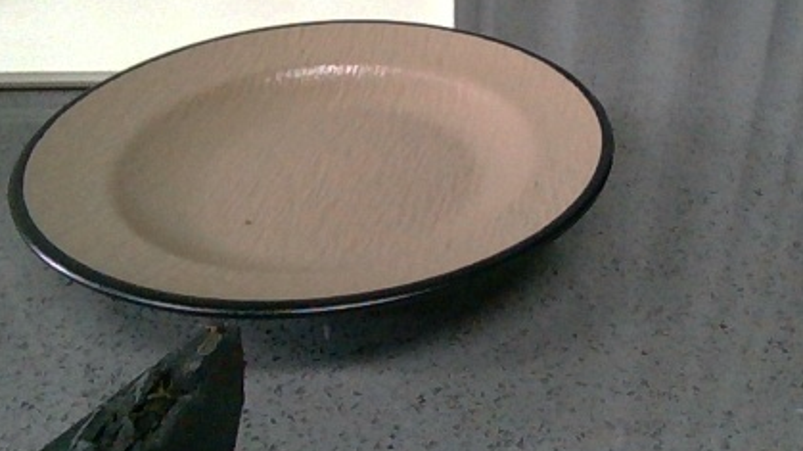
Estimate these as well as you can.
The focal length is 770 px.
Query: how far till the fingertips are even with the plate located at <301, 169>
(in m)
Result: 0.212 metres
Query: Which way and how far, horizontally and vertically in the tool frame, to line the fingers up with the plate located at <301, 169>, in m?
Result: left 0.084 metres / down 0.095 metres
